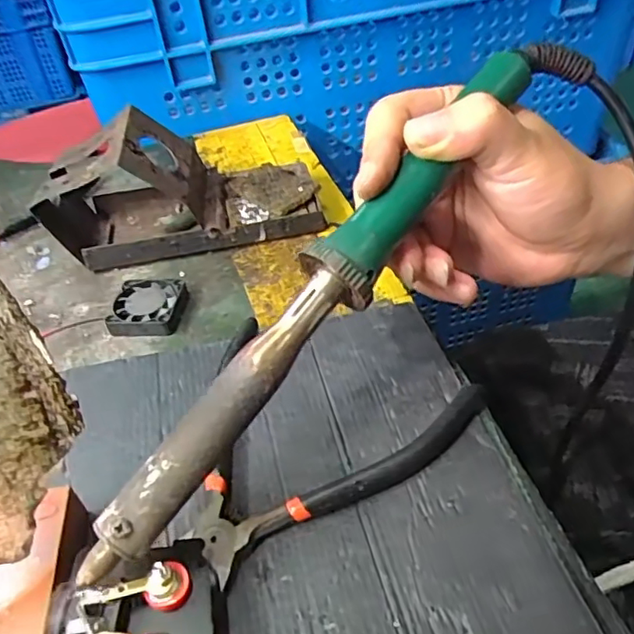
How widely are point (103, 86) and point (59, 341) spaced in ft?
0.93

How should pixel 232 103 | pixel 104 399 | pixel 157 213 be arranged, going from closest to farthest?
pixel 104 399
pixel 157 213
pixel 232 103

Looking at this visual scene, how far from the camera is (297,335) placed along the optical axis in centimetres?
22.2

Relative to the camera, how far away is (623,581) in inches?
14.20

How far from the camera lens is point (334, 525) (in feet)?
0.82

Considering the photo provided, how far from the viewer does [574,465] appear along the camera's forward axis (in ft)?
1.36

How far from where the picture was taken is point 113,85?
1.737 ft

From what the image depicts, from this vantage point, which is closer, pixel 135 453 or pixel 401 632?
pixel 401 632

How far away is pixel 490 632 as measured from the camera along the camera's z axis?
212 millimetres

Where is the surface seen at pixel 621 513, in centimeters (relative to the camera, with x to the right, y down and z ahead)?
(20.3, 13.1, 40.0)

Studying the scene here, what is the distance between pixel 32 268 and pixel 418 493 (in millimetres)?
305

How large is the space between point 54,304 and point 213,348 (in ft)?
0.40

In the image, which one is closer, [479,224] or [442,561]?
[442,561]

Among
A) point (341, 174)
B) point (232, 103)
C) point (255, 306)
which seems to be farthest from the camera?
point (341, 174)

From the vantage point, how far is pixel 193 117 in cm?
56.2

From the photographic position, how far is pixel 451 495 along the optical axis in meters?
0.25

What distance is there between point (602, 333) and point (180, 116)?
0.41m

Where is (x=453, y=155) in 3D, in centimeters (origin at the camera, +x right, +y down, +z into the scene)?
(5.2, -6.2, 22.9)

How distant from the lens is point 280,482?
0.877ft

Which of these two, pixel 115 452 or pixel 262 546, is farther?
pixel 115 452

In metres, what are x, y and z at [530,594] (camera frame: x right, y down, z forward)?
(0.079, 0.102, 0.221)

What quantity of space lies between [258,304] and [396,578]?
184 millimetres

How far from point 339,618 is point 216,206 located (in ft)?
0.89
